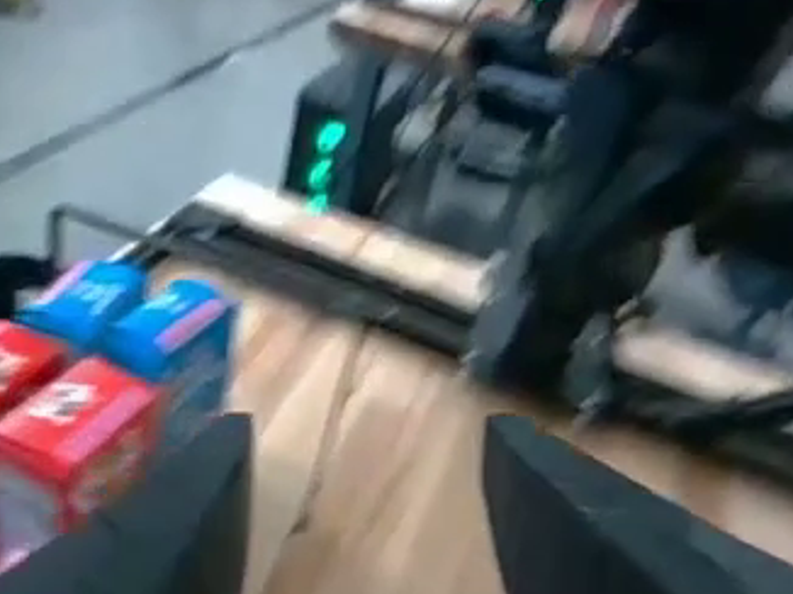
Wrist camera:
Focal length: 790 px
[request] Suppose you stand behind the camera facing the same way. Which shoulder, right or left, is the red box near <66, 451> closer to?
Options: right | left
[reply] left
[request] Should the camera swing left or right to bring the blue box near <93, 295> toward the centre of the view?
Options: right | left
[reply] left
